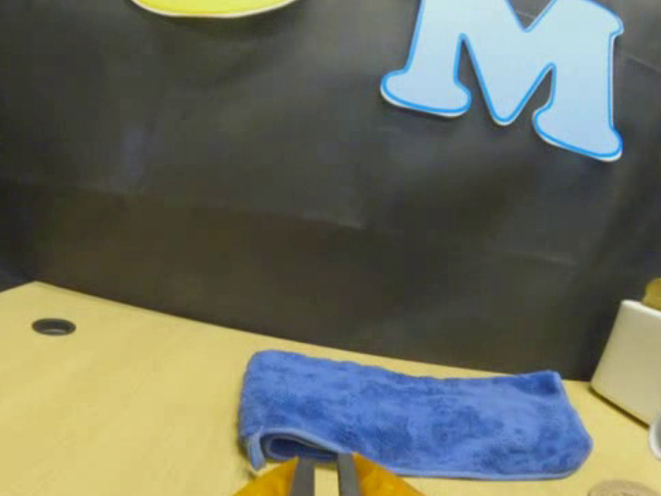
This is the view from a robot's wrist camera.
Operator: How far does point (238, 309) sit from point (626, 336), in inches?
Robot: The distance is about 25.7 inches.
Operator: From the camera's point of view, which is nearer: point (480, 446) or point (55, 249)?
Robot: Pretty sure it's point (480, 446).
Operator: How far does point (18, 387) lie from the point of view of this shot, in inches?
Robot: 13.3 inches from the camera.
